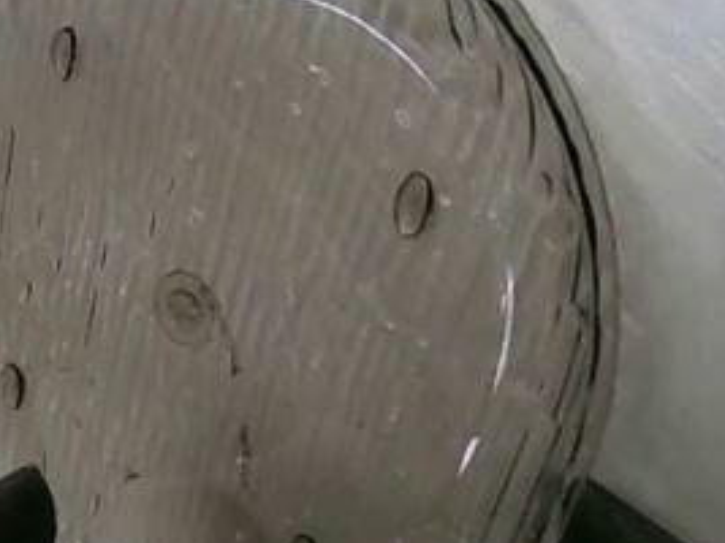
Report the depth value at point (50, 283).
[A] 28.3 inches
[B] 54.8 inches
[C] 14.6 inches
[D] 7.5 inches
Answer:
D
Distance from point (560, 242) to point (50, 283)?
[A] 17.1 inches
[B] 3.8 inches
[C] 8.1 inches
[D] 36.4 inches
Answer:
B
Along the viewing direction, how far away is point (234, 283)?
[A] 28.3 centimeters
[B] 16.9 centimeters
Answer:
B
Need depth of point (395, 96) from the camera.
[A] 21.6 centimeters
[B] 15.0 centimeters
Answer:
B
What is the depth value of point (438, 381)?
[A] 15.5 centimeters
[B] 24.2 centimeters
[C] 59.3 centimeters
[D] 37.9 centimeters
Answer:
A
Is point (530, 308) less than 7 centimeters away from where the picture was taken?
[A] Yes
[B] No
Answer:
B
